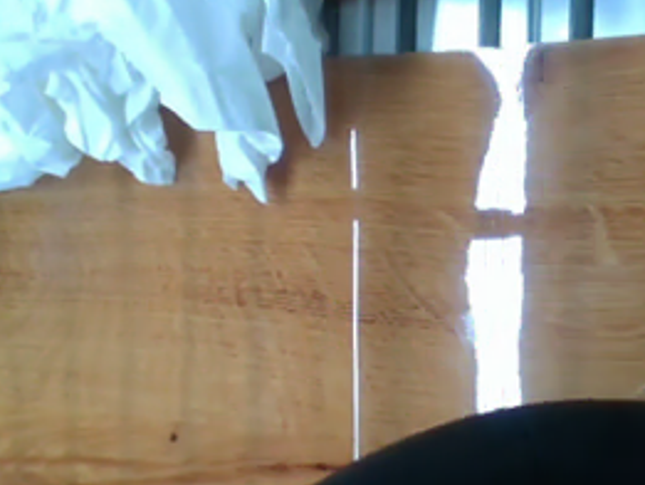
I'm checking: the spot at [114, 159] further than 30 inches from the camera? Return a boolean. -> false
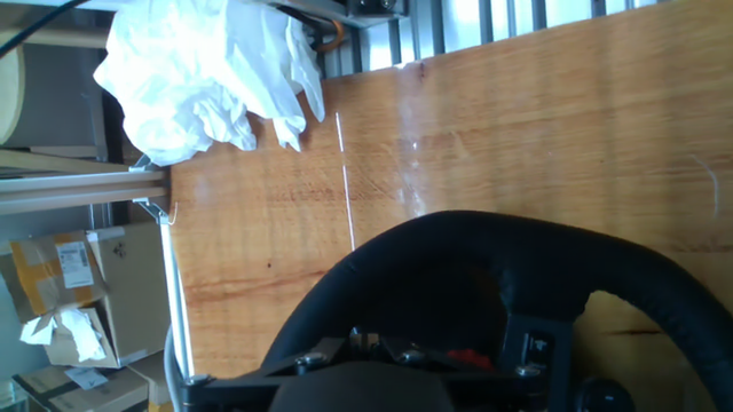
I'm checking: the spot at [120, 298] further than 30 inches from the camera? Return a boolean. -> true
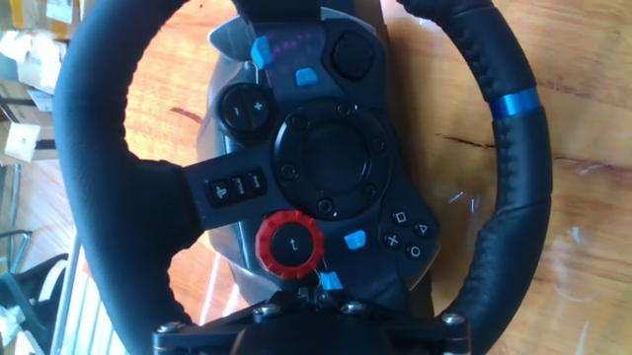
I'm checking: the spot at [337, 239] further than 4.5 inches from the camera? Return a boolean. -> true
